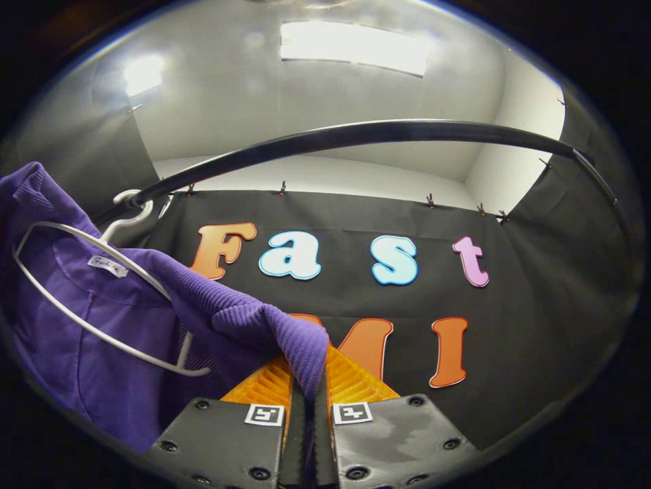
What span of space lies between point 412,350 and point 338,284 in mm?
333

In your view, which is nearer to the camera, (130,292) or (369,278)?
(130,292)

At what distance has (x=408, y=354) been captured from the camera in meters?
0.54

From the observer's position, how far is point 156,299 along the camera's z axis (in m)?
0.17

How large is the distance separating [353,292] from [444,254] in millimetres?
422

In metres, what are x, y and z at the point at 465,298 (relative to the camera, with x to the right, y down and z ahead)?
(0.524, 0.219, 0.662)

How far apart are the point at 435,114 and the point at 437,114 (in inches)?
0.55

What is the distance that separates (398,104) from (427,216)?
1.25 meters

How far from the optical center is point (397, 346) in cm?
55.1

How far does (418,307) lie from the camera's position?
0.63m

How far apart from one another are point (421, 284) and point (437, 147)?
70.94 inches

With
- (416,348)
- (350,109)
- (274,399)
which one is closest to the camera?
(274,399)

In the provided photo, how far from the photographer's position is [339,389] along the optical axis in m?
0.08

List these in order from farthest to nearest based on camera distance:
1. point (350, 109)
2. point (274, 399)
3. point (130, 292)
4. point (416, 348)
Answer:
point (350, 109) > point (416, 348) > point (130, 292) > point (274, 399)

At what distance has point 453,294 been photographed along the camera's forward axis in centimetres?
66.5

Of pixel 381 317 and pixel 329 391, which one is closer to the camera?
pixel 329 391

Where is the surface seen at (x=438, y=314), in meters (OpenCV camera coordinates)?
(0.379, 0.257, 0.615)

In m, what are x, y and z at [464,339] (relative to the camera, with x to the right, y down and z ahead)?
(0.492, 0.361, 0.570)

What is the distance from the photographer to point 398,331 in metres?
0.58

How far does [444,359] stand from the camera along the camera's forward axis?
52.7 cm

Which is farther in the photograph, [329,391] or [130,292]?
[130,292]

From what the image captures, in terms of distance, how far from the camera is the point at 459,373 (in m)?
0.49
